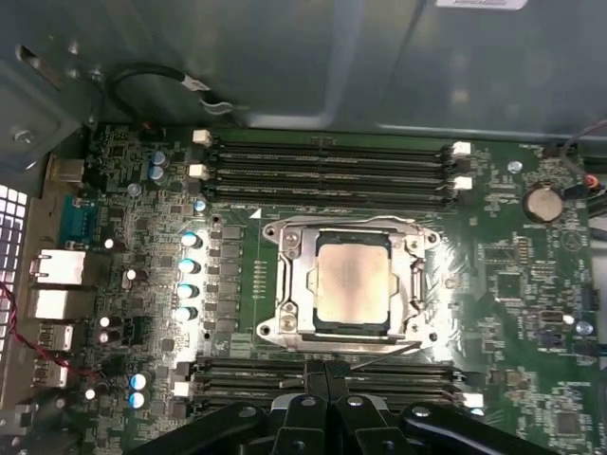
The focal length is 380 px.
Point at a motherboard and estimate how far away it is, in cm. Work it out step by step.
Location: (266, 250)
Endpoints: (98, 289), (593, 289)
Apparent size = 593 - 98 = 495 px
Physical size ≈ 28.6 cm
Depth = focal length * physical size / apparent size = 380 * 28.6 / 495 = 22.0 cm
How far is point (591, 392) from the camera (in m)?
0.21
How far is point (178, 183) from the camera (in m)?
0.23
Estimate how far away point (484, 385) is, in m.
0.21
